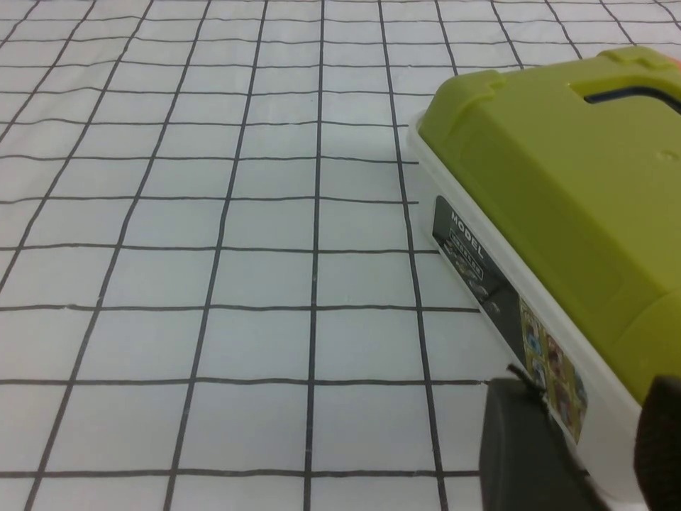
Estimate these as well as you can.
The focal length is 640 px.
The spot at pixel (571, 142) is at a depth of 23.0cm.
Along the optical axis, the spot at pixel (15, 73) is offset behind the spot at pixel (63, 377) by 20.9cm.
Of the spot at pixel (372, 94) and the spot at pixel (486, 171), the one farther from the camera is the spot at pixel (372, 94).
